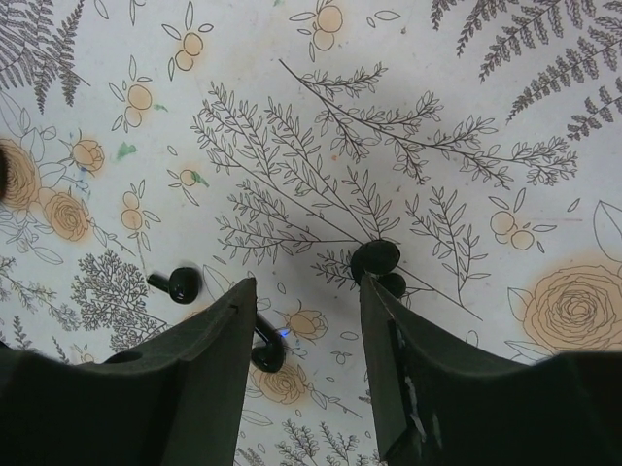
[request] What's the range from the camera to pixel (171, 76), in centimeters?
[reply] 17.1 centimeters
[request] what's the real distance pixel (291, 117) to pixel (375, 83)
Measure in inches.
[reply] 1.5 inches
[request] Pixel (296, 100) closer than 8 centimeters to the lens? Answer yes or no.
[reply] no
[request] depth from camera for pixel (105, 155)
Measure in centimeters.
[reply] 19.1 centimeters
